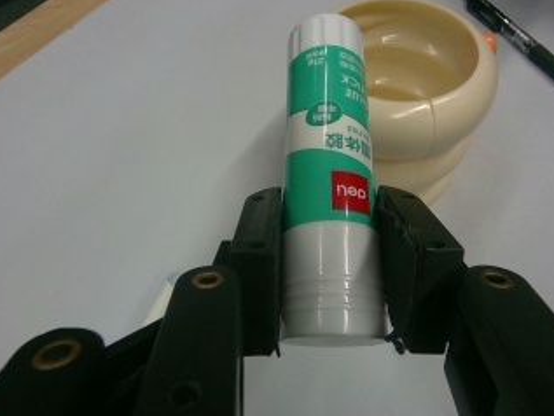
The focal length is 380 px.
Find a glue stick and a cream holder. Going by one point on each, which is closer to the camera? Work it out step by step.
Glue stick: pixel (332, 292), depth: about 8.7 cm
Cream holder: pixel (430, 63), depth: about 22.2 cm
Depths: 8.7 < 22.2
Closer to the camera: glue stick
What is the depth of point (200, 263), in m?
0.240
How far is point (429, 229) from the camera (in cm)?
8.2
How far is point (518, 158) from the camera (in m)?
0.268
